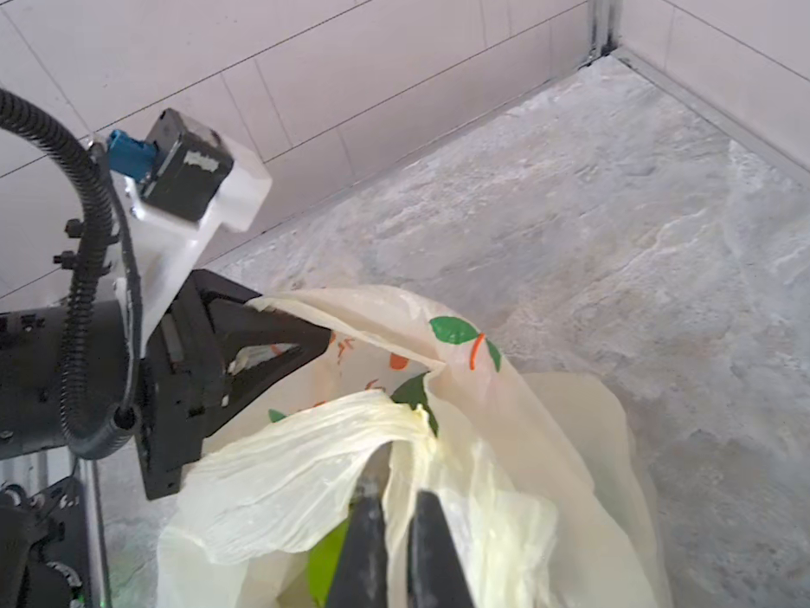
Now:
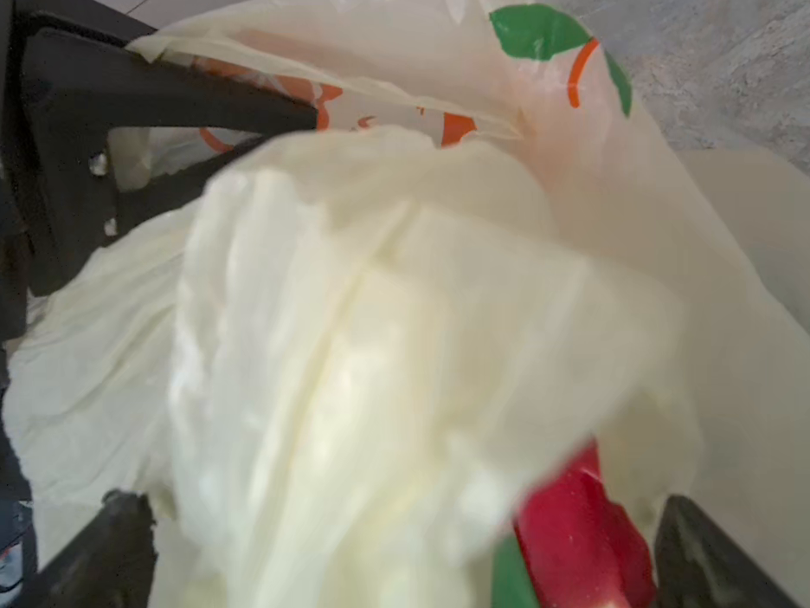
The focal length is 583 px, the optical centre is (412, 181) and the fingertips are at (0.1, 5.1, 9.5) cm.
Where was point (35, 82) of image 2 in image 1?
[220, 329]
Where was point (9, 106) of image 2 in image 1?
[216, 342]
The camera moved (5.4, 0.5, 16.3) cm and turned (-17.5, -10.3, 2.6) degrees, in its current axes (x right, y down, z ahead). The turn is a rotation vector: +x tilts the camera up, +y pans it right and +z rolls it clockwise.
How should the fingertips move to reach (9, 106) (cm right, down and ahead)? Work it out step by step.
Same point in image 1: (216, 342)
Lens distortion: small
Without the rotation = (216, 342) rotated by (17.5, 10.3, -2.6) degrees = (336, 163)
Disparity in x = 336 - 9 = 327 px
Pixels from centre = 336 - 412 = -76 px
Depth = (focal length * move right - pixels from centre * move ahead) / disparity = (583 * 5.4 - (-76) * 16.3) / 327 = (3148.2 - (-1238.8)) / 327 = 4387 / 327 = 13.4 cm
Right of the camera = (x - centre x) * depth / focal length = (9 - 412) * 13.4 / 583 = -9.3 cm
Down from the camera = (y - centre y) * depth / focal length = (106 - 181) * 13.4 / 583 = -1.7 cm
From the fingertips = (right, down, depth) - fingertips = (-9.3, -1.7, 13.4) - (0.1, 5.1, 9.5) = (-9.4, -6.8, 3.9) cm
Would the fingertips close on that exact spot? no
